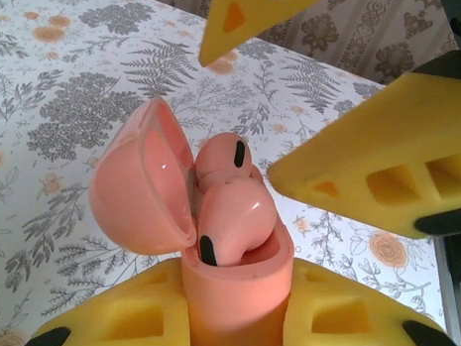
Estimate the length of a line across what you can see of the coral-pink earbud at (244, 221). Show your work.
True size ≈ 1.5 cm
Edge pixels: (198, 221), (276, 221)
Size in the image = 276 - 198 = 78 px
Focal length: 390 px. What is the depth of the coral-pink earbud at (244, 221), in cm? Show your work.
Depth = focal length · true size / size in the image = 390 · 1.5 / 78 = 7.5 cm
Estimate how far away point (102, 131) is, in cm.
41.2
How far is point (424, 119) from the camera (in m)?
0.09
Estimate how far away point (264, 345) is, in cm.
7.0
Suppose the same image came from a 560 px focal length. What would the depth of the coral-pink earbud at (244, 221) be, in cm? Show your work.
Depth = focal length · true size / size in the image = 560 · 1.5 / 78 = 10.8 cm
